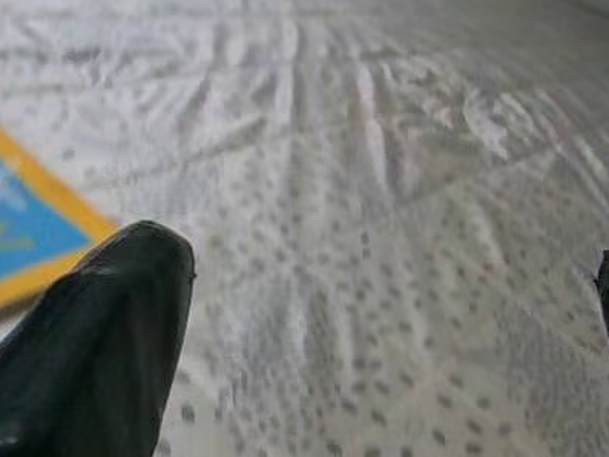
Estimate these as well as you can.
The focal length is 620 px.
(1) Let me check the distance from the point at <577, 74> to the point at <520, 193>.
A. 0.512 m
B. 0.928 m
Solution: A.
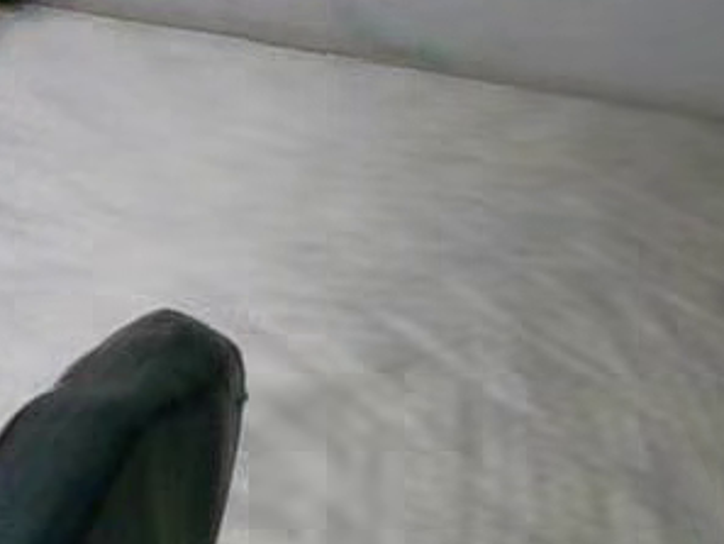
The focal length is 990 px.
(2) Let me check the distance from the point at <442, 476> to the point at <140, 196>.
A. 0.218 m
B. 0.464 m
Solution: B.
